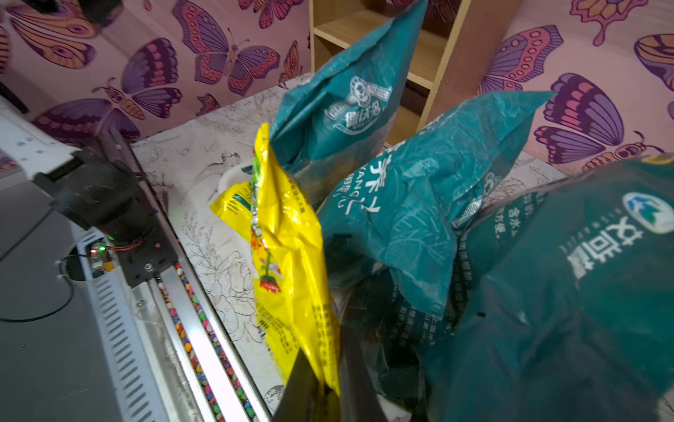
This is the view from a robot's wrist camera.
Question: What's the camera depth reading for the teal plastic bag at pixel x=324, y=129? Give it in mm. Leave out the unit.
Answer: 214

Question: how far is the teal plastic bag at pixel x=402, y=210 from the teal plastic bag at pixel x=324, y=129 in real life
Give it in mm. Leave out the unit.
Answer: 117

